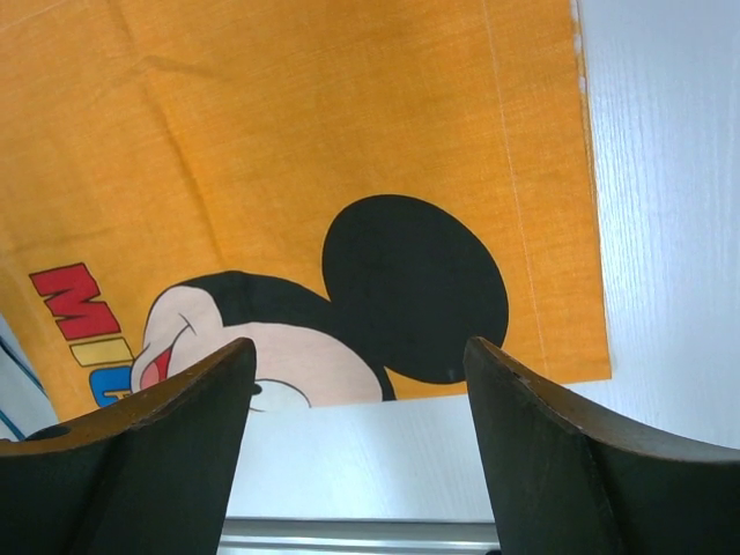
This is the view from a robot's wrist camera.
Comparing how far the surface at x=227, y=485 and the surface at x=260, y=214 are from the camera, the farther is the surface at x=260, y=214.
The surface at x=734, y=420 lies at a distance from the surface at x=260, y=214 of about 38.8 centimeters.
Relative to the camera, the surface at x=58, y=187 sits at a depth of 38.8 centimeters.
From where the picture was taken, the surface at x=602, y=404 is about 35.1 centimeters away.
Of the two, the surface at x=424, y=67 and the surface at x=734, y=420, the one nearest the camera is the surface at x=424, y=67.
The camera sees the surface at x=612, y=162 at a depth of 28.4 centimeters.
